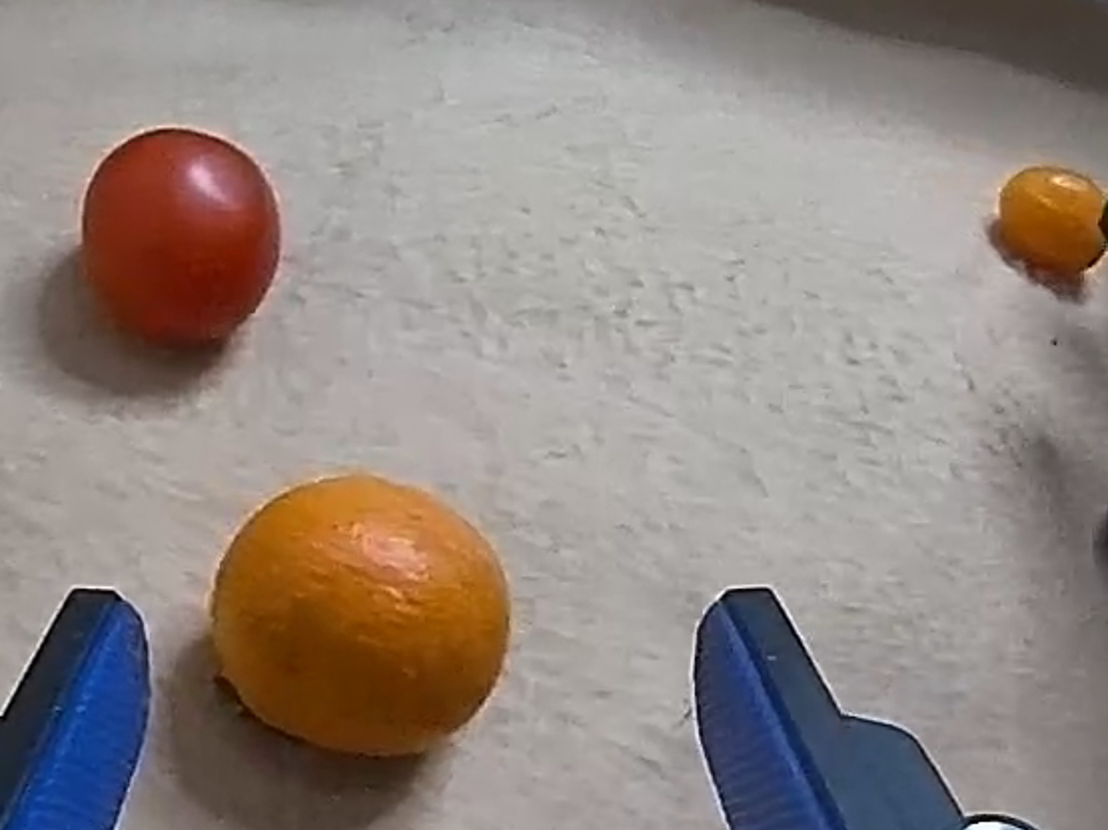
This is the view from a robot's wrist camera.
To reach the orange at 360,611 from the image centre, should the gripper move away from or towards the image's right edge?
away from
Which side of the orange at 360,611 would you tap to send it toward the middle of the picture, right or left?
left
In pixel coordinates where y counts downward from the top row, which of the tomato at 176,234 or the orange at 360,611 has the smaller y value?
the tomato
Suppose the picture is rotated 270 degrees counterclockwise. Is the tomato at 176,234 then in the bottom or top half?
top
